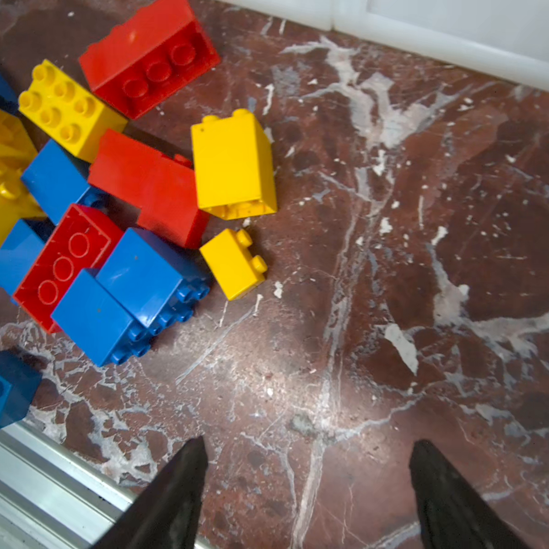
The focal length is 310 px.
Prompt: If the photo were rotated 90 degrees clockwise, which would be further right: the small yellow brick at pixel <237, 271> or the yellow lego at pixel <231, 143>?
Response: The yellow lego.

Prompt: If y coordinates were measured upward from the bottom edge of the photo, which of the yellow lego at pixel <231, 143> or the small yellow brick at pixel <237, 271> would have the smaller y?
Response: The small yellow brick.

